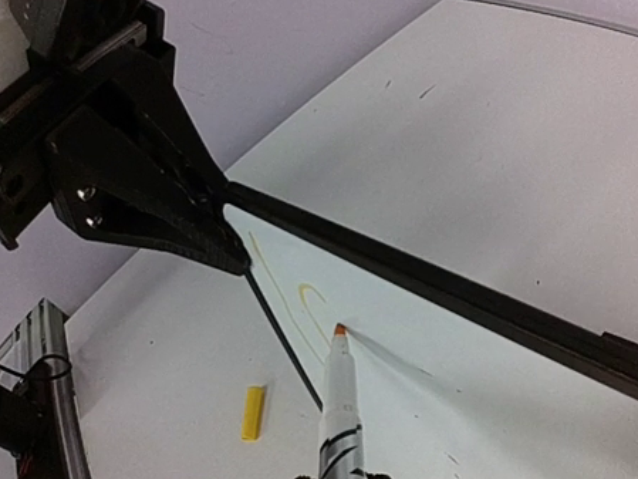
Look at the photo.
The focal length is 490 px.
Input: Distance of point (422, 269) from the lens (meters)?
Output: Maybe 0.095 m.
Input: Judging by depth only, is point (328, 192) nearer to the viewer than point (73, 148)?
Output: No.
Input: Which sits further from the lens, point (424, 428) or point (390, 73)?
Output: I'd go with point (390, 73).
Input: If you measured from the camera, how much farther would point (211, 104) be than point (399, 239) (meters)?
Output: 0.186 m behind.
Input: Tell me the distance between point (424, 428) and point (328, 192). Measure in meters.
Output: 0.356 m or so.
